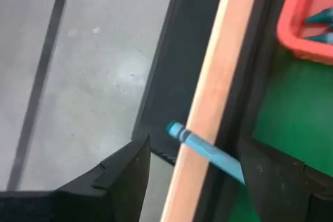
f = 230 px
Question: What planar move lines the claw up with the orange tray seen at (313, 43), no forward motion? Give it in centimetres. Format: JSON Use signs: + is right and down.
Answer: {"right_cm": 4.5, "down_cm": -4.8}

